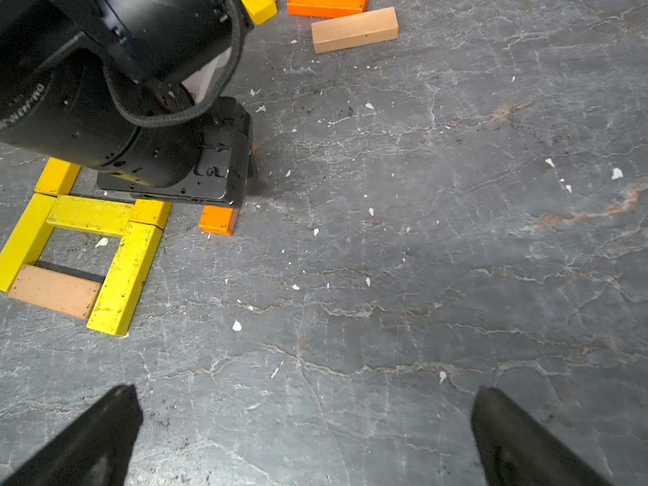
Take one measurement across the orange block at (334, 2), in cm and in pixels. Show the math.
True size ≈ 9.0 cm
Edges: (288, 0), (366, 5)
Size in pixels = √((366 − 288)² + (5 − 0)²) = 78 px
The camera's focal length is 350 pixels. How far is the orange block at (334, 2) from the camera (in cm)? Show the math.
Distance = focal length × true size ÷ size in pixels = 350 × 9.0 ÷ 78 = 40.4 cm
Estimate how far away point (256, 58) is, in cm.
39.3
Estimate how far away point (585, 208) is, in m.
0.27
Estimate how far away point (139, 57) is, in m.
0.13
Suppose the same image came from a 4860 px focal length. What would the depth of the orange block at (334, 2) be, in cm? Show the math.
Distance = focal length × true size ÷ size in pixels = 4860 × 9.0 ÷ 78 = 560.8 cm
